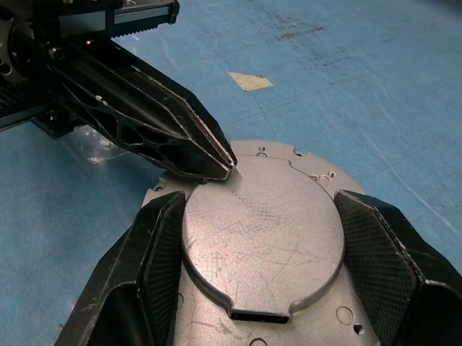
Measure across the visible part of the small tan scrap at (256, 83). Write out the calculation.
Actual size: about 3.1 cm
Opposite edges: (234, 81), (273, 85)
Size in pixels = sqrt((273 - 234)^2 + (85 - 81)^2) = 39 px
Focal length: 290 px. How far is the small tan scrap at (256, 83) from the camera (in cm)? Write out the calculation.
Distance = focal length * actual size / size in pixels = 290 * 3.1 / 39 = 23.1 cm
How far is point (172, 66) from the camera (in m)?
0.237
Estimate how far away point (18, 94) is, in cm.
10.5
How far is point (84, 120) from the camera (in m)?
0.108
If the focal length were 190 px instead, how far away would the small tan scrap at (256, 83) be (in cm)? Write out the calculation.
Distance = focal length * actual size / size in pixels = 190 * 3.1 / 39 = 15.1 cm
